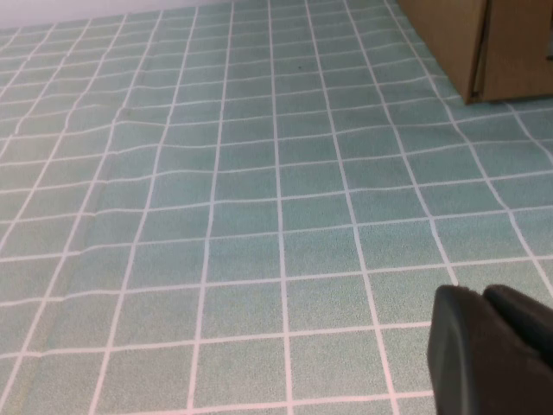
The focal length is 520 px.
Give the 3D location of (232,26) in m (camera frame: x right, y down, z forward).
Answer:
(-0.045, -0.217, 0.608)

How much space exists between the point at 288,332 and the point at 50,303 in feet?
0.457

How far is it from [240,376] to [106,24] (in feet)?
1.764

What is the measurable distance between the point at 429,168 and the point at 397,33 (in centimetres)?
24.1

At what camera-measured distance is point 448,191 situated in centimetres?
34.5

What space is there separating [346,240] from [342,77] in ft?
0.723

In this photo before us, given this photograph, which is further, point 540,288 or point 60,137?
point 60,137

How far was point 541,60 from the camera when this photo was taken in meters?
0.396

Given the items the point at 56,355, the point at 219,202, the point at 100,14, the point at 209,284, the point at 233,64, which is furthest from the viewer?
the point at 100,14

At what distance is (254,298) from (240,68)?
0.298 metres

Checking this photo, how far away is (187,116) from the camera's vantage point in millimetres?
456

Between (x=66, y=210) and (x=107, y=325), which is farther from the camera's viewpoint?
(x=66, y=210)

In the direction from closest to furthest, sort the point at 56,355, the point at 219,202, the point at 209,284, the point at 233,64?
the point at 56,355 → the point at 209,284 → the point at 219,202 → the point at 233,64

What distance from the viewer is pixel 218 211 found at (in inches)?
13.81

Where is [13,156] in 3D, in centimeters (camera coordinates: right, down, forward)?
(-21.1, -4.8, 43.3)

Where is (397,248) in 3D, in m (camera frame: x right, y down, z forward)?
(0.075, 0.020, 0.309)

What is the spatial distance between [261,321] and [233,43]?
0.380 meters

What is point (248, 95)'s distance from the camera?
0.475 meters

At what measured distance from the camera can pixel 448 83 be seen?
456 millimetres

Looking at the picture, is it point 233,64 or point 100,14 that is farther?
point 100,14

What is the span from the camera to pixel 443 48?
0.466 meters

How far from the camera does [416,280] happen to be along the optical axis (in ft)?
0.950

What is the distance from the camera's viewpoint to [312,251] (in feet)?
1.030
